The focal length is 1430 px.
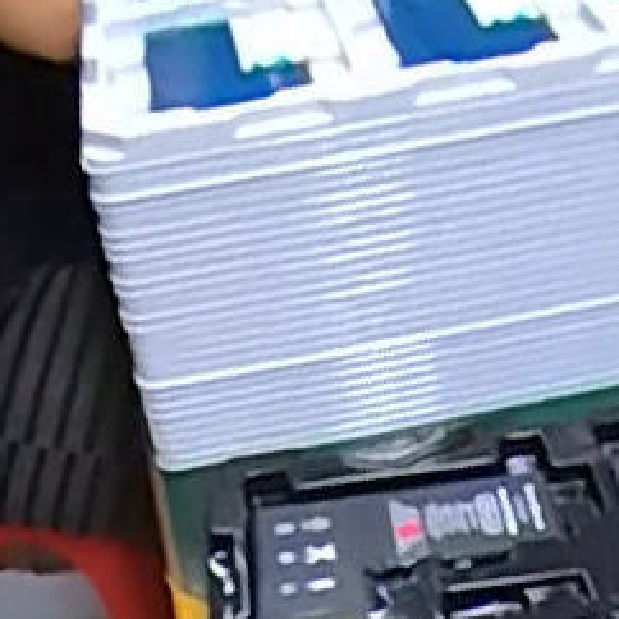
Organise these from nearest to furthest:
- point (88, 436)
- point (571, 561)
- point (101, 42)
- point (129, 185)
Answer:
point (571, 561) → point (129, 185) → point (101, 42) → point (88, 436)

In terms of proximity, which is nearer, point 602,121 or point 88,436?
point 602,121

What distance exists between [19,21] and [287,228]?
0.44m

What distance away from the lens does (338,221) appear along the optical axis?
0.57 m

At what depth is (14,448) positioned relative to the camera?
0.97 m

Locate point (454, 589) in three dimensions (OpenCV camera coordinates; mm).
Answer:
(46, 89, 453)

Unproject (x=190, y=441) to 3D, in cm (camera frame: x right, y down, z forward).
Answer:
(-5.1, 5.6, 61.5)

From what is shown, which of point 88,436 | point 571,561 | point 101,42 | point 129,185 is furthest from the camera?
point 88,436

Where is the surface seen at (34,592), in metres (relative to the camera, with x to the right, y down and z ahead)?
(-0.301, 0.310, 1.580)

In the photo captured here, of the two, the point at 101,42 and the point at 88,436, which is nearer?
the point at 101,42

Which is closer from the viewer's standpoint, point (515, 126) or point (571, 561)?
point (571, 561)

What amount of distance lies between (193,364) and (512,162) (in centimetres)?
15.5

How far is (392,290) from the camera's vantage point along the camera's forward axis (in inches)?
23.42

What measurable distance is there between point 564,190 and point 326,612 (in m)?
0.21

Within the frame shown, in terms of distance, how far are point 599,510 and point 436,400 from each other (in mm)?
145

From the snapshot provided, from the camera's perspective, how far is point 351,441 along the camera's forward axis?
62.2 centimetres

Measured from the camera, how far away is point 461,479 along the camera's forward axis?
1.662 ft

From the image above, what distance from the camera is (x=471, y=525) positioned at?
0.49m

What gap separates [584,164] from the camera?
0.57 meters

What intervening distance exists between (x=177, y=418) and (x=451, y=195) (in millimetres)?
149

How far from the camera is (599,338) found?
0.61m

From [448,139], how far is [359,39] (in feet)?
0.24

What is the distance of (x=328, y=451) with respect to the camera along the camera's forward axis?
0.62 m
